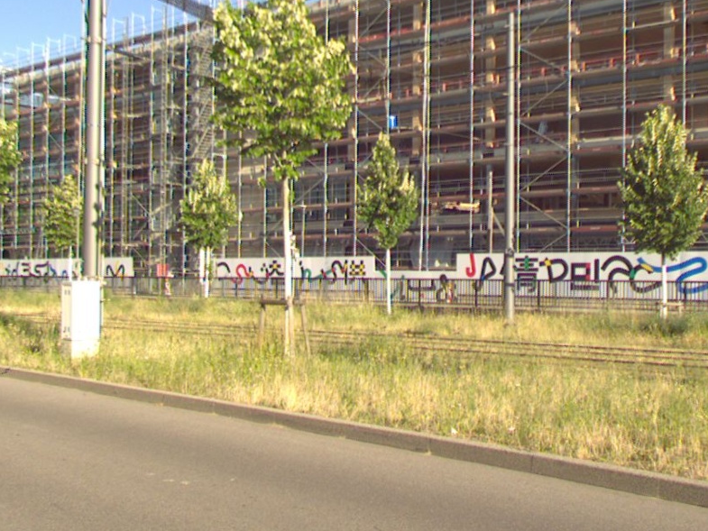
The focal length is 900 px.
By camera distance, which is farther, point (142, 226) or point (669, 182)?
point (142, 226)

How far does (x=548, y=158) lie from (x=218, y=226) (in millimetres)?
19719

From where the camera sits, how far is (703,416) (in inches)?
352

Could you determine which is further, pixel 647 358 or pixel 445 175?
pixel 445 175

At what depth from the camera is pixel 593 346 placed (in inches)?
857

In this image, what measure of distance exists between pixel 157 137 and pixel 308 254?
55.4 feet

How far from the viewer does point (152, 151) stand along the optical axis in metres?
73.5

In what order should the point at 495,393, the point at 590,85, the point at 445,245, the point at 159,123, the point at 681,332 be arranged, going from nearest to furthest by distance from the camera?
the point at 495,393, the point at 681,332, the point at 590,85, the point at 445,245, the point at 159,123

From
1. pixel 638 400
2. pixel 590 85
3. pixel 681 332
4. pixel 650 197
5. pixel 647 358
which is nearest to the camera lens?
pixel 638 400

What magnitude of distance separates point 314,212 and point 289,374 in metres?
48.8

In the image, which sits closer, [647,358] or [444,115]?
[647,358]

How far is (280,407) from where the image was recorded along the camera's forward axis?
889 cm

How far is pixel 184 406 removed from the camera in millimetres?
9647

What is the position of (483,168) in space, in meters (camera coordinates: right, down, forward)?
(7.58, -5.50, 52.18)

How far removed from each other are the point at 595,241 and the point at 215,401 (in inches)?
1609

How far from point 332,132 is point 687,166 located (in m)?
14.5

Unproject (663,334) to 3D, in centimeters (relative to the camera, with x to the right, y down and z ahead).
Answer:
(814, 177, 2346)

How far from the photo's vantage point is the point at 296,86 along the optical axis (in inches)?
539

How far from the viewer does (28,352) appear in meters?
15.3

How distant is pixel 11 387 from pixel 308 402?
198 inches

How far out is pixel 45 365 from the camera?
13395 mm

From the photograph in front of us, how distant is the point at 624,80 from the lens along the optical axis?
47.2 m

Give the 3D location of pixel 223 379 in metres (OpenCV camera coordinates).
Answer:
(-1.68, 1.42, 11.67)
